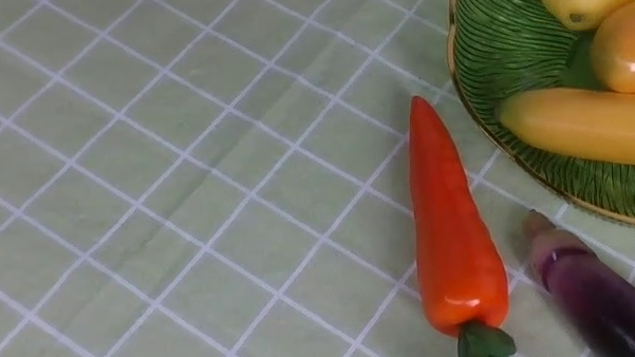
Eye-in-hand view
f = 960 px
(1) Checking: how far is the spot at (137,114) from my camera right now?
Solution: 55.5 cm from the camera.
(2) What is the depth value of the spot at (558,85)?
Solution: 54.7 cm or so.
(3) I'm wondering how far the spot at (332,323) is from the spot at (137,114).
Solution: The distance is about 17.3 cm.
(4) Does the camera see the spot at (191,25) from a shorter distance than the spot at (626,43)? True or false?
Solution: False.
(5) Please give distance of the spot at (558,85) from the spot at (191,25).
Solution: Best guess: 22.3 cm.
